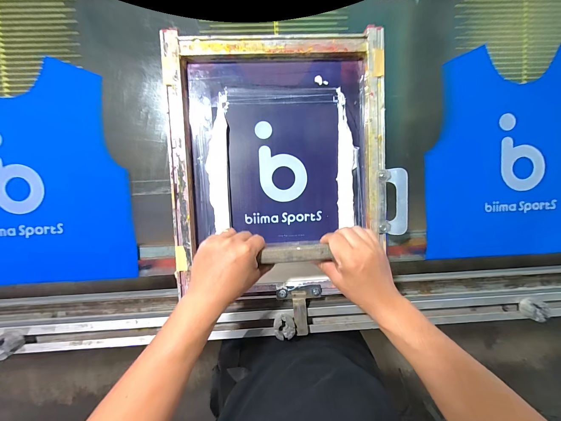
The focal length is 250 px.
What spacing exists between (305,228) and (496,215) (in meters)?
0.40

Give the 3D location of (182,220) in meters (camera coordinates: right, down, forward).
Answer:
(-0.180, 0.019, 0.466)

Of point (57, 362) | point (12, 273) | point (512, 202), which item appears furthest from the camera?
point (57, 362)

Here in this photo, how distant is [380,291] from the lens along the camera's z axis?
0.35m

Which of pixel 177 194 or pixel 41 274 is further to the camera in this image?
pixel 41 274

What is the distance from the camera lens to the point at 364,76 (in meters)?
0.48

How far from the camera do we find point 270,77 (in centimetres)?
48.3

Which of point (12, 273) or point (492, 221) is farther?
point (12, 273)

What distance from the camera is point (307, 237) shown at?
50.6cm

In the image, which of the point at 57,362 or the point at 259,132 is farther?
the point at 57,362

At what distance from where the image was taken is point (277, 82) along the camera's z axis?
48.5 cm

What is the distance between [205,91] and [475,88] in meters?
0.52

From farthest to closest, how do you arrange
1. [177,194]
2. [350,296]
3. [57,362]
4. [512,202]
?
[57,362] → [512,202] → [177,194] → [350,296]

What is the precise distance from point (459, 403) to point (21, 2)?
3.037 ft

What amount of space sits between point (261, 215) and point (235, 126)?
0.18 m

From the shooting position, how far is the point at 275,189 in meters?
0.50

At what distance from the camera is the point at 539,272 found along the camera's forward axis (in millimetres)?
544

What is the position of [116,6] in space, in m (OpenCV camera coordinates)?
(-0.307, -0.383, 0.474)

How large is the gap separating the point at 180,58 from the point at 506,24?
0.65 m

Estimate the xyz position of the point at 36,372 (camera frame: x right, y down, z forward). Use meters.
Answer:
(-1.289, 0.854, 1.334)

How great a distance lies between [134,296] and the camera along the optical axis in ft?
1.68

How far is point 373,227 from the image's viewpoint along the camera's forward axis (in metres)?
0.48

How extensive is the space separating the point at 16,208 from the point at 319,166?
581 mm
